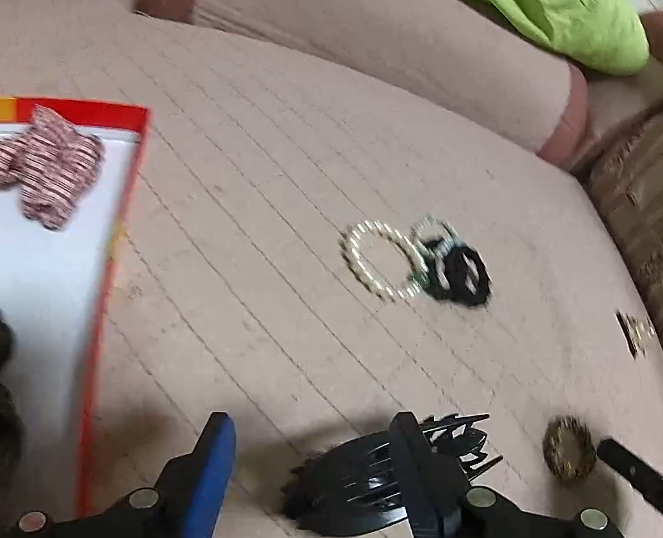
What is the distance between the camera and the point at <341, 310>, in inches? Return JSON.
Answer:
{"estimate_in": 9.5}
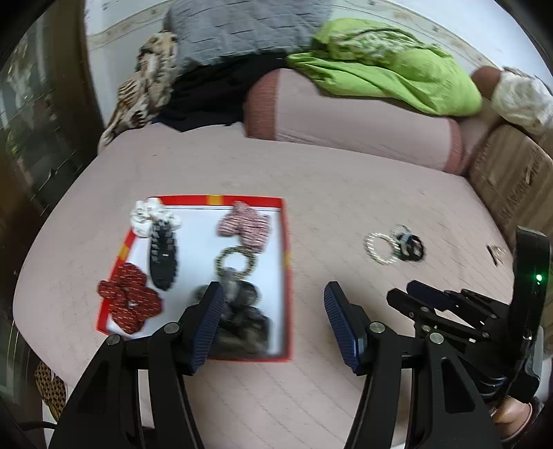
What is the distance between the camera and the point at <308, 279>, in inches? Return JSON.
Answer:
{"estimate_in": 12.0}
